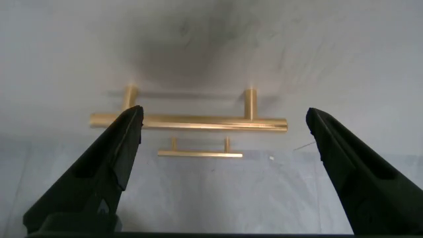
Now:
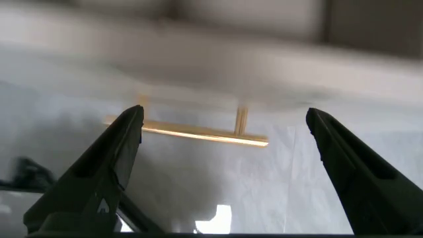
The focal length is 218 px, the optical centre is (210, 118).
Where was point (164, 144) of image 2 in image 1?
[169, 217]
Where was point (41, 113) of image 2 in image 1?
[33, 193]
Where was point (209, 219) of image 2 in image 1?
out of view
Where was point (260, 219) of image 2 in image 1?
out of view
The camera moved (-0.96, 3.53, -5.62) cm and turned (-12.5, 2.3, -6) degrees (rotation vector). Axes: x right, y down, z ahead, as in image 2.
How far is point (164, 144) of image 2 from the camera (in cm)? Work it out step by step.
Same point in image 1: (169, 217)
Lens distortion: small
With the camera's turn undone = (169, 217) rotated by (12.5, -2.3, 6) degrees = (156, 160)
Disparity in y = 160 - 144 = 16 px
Pixels from centre = 160 - 118 = 42 px
Depth = (focal length * move down - pixels from centre * move ahead) / disparity = (218 * 3.53 - 42 * (-5.62)) / 16 = (769.54 - (-236.04)) / 16 = 1005.58 / 16 = 62.8 cm
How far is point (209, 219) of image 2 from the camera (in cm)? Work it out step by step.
Same point in image 1: out of view, so can't triangulate
Estimated depth ~ 62.0 cm
